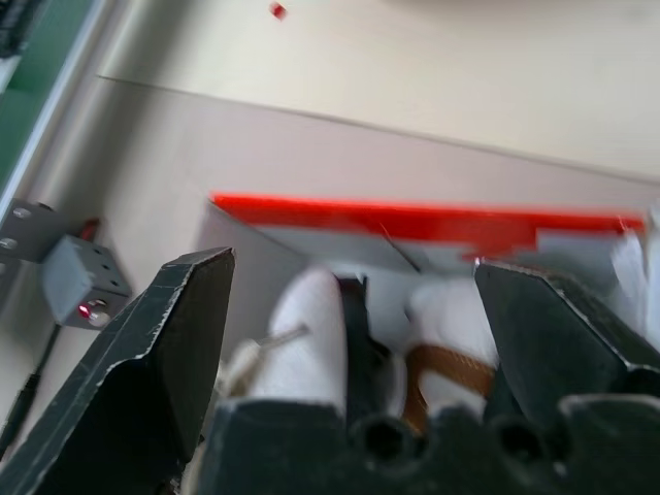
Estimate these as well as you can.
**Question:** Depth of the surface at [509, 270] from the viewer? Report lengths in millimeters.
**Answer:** 88

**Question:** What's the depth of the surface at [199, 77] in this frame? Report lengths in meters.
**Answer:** 0.340

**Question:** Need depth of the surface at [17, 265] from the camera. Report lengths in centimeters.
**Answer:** 29.2

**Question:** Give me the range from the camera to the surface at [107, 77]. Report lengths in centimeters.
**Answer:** 40.6

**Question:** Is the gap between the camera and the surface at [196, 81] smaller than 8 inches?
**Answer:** no

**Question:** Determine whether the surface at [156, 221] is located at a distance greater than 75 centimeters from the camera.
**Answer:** no

